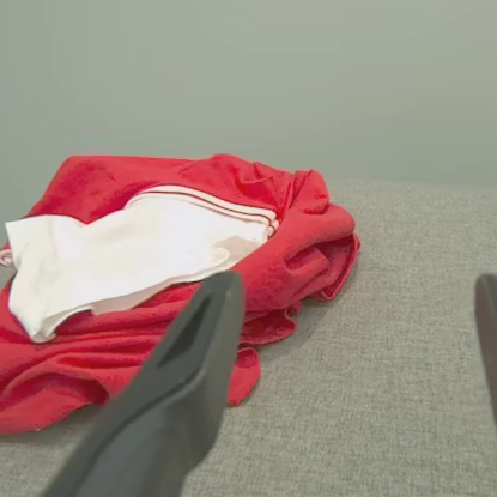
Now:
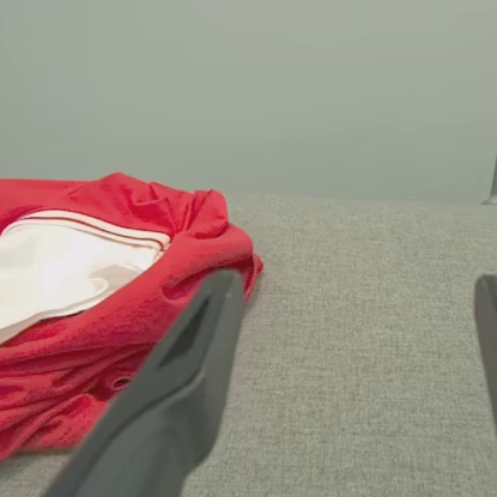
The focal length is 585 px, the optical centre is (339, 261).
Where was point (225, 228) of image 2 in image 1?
[327, 206]
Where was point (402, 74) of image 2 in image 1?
[479, 62]
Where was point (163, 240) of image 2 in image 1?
[270, 216]
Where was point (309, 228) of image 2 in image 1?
[399, 210]
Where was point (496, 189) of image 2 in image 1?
out of view
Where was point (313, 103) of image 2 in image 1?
[388, 90]
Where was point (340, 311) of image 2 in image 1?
[438, 289]
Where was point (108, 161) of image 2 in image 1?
[187, 145]
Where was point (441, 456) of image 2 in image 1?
out of view
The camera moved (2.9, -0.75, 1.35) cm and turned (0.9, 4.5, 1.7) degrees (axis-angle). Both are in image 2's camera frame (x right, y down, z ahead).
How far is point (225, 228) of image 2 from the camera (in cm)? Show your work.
In image 1: (327, 206)
Lens distortion: small
Corrected for the turn = (327, 206) rotated by (-0.9, -4.5, -1.7) degrees = (279, 216)
Disparity in x = 279 - 225 = 54 px
Pixels from centre = 279 - 339 = -60 px
Depth = (focal length * move right - pixels from centre * move ahead) / disparity = (585 * 2.9 - (-60) * 1.35) / 54 = (1696.5 - (-81)) / 54 = 1777.5 / 54 = 32.9 cm
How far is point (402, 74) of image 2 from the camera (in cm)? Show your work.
In image 1: (479, 62)
Lens distortion: small
Corrected for the turn = (479, 62) rotated by (-0.9, -4.5, -1.7) degrees = (425, 72)
Disparity in x = 425 - 402 = 23 px
Pixels from centre = 425 - 339 = 86 px
Depth = (focal length * move right - pixels from centre * move ahead) / disparity = (585 * 2.9 - 86 * 1.35) / 23 = (1696.5 - 116.1) / 23 = 1580.4 / 23 = 68.7 cm
